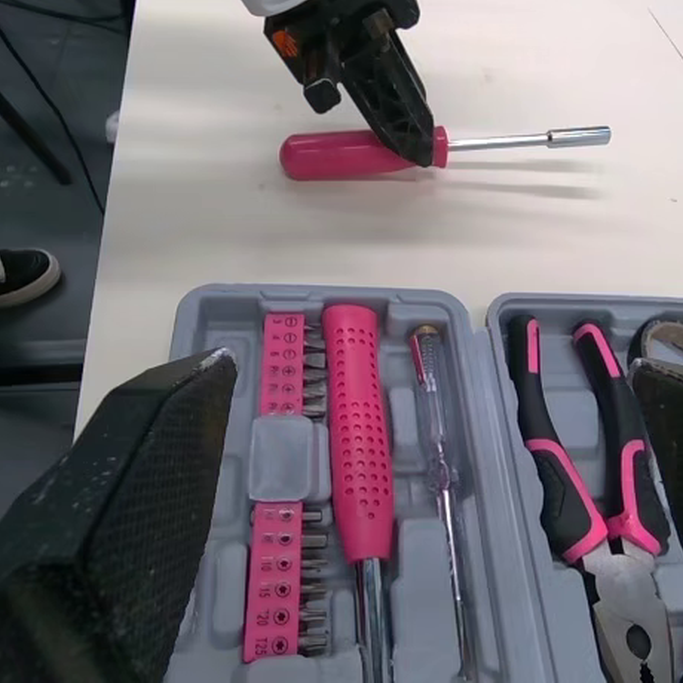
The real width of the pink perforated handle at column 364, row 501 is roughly 0.8 in.
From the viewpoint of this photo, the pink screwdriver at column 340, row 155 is 11.6 in away.
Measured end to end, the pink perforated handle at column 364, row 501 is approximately 3.8 in.
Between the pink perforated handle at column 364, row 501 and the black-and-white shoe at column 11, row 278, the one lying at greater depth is the black-and-white shoe.
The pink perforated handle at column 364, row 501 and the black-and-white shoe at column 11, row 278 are 40.0 in apart.
